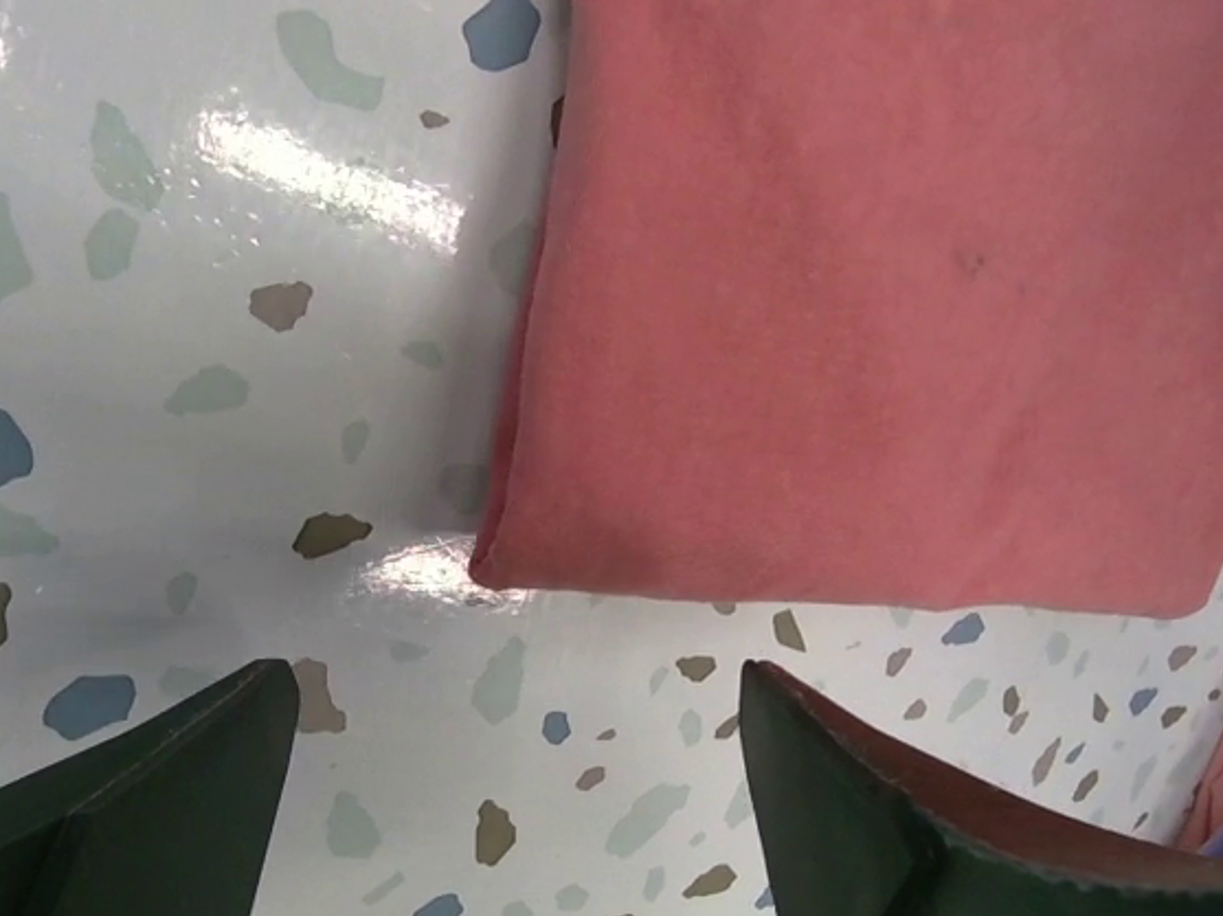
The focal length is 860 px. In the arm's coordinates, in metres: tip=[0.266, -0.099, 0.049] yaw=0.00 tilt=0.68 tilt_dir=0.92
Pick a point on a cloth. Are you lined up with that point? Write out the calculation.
Cloth: pixel (885, 319)
Where the gripper would land if lowered straight down: (435, 593)
Gap right in the picture: about 0.103 m
Gap up in the picture: about 0.056 m
Picture right, in the arm's axes = (cos(yaw), sin(yaw)) = (cos(0.00), sin(0.00)) = (1.000, 0.000)
Picture up, in the arm's axes = (-sin(yaw), cos(yaw)) = (0.000, 1.000)
Move = gap right * picture right + gap up * picture up = 0.103 * (1.000, 0.000) + 0.056 * (0.000, 1.000) = (0.103, 0.056) m
Goal = tip + move = (0.266, -0.099) + (0.103, 0.056) = (0.369, -0.043) m
Length of the move = sqrt(0.103^2 + 0.056^2) = 0.117 m
Lined up (within 0.02 m)? 0.117 >= 0.02, so no
